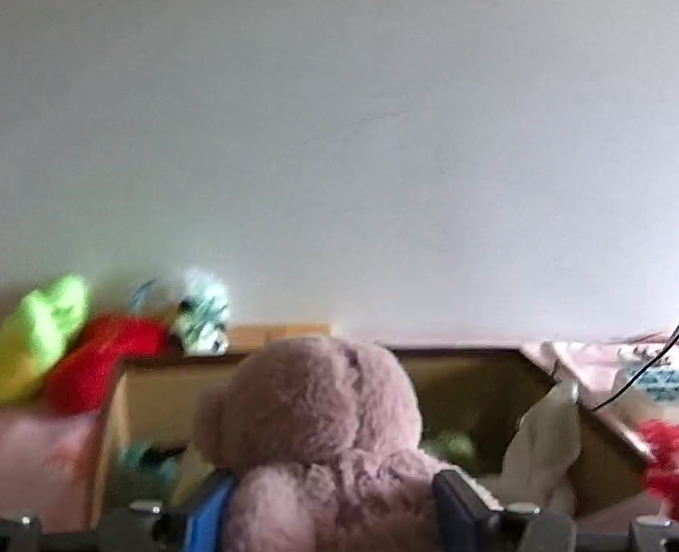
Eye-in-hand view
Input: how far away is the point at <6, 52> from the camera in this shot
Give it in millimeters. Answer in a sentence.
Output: The camera is 564 millimeters from the point at <6, 52>.
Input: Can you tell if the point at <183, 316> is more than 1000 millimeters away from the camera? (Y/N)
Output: N
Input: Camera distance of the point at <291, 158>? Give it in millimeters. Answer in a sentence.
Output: I'd say 647 millimeters.
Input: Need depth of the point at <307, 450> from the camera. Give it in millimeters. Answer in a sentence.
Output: The camera is 136 millimeters from the point at <307, 450>.
